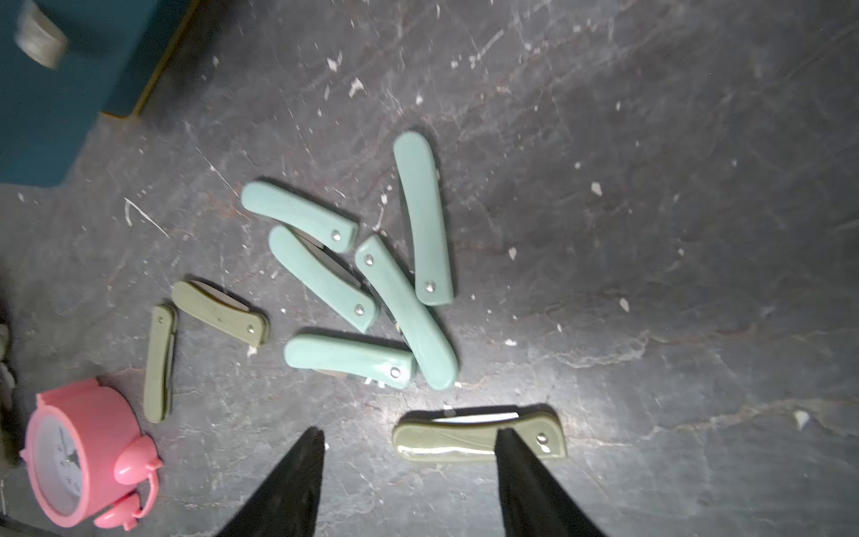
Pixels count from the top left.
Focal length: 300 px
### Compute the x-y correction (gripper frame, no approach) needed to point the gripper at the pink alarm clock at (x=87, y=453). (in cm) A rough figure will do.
left: 28 / down: 16

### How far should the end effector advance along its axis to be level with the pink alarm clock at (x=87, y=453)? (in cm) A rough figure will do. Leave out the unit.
10

